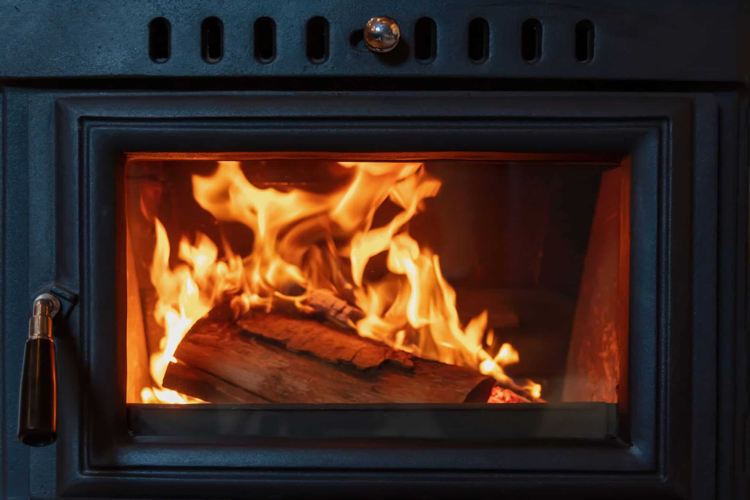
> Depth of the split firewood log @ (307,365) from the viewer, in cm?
81.9 centimeters
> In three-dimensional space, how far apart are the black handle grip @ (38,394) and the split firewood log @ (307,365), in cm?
22.9 centimeters
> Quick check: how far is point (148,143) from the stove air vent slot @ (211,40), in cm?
10.2 centimeters
